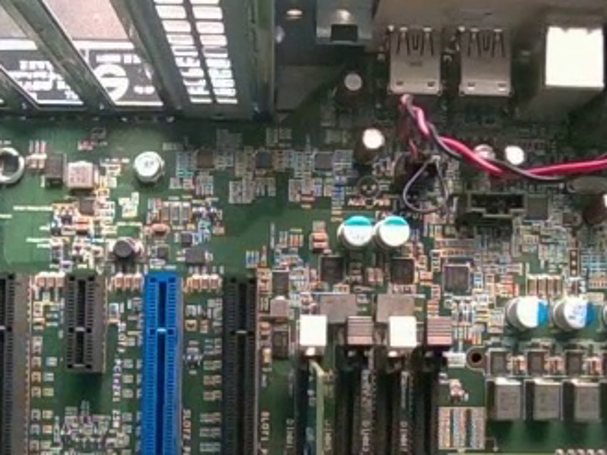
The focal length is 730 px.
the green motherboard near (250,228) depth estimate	19.8 centimetres
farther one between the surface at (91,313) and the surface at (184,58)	the surface at (91,313)
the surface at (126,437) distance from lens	18.9 centimetres
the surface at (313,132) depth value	20.3 centimetres
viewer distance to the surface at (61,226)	19.6 centimetres
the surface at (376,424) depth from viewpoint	19.0 centimetres
